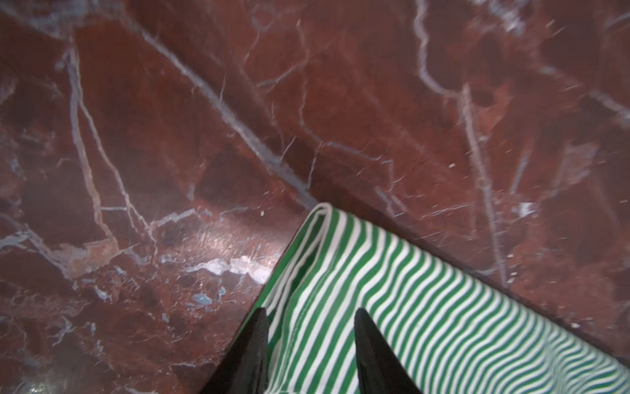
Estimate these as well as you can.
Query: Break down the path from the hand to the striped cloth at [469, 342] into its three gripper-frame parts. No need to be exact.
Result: Right: 12 cm; down: 8 cm; forward: 4 cm
